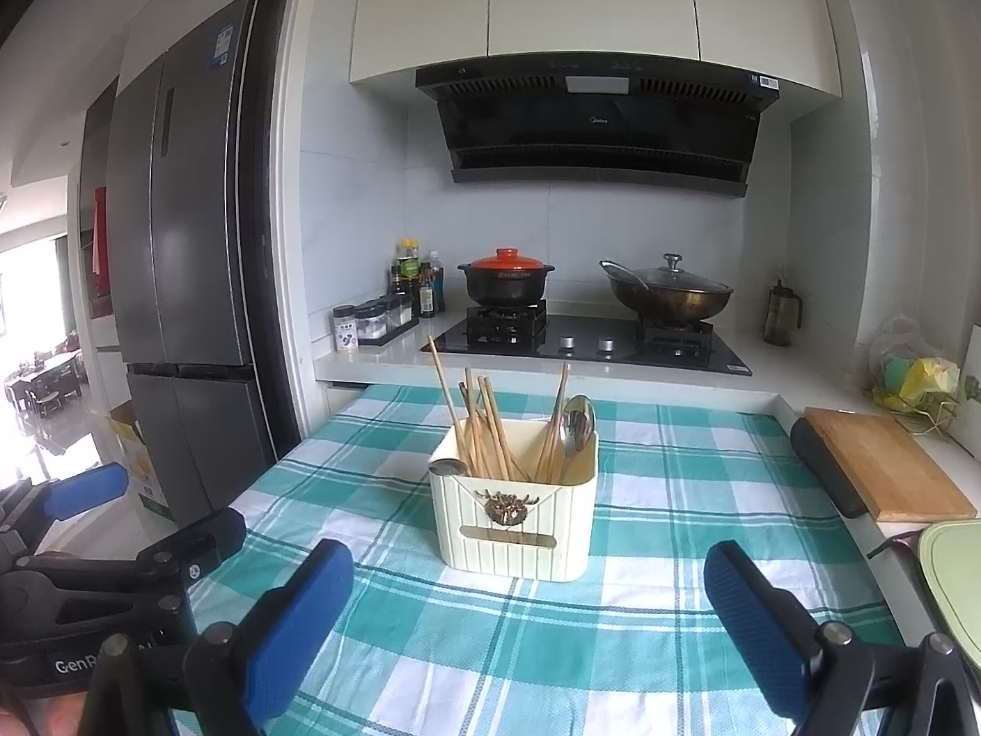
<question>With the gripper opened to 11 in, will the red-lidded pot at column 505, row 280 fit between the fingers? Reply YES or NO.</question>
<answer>YES.</answer>
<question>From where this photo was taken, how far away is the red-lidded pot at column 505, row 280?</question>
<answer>102 cm.</answer>
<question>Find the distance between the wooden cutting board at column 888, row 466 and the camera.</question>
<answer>46 cm.</answer>
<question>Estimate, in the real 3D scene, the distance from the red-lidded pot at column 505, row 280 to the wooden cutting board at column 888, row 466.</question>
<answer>91 cm.</answer>
